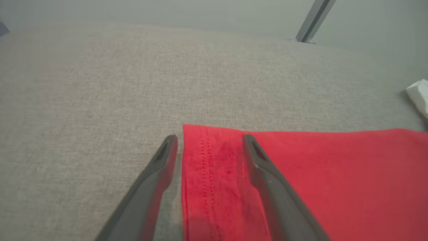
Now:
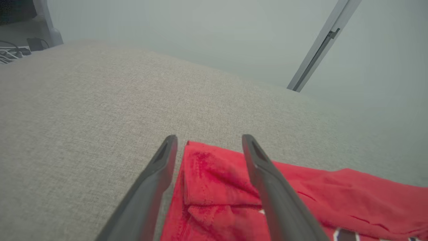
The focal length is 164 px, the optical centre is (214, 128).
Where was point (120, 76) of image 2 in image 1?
[62, 93]
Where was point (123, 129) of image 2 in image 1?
[81, 216]
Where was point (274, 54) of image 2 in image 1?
out of view
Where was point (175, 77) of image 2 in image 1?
[149, 71]
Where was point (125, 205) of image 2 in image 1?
on the gripper
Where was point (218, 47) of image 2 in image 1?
out of view
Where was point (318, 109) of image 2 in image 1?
[360, 77]
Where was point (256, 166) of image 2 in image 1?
on the gripper
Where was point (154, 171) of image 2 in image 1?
on the gripper
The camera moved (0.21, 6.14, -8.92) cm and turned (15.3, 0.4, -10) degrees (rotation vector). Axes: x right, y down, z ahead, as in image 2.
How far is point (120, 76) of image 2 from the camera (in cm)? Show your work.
Same point in image 1: (62, 93)
Lens distortion: too large to triangulate
Depth ≈ 24.2 cm
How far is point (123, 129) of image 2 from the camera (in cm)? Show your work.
Same point in image 1: (81, 216)
Lens distortion: too large to triangulate
Depth ≈ 16.9 cm
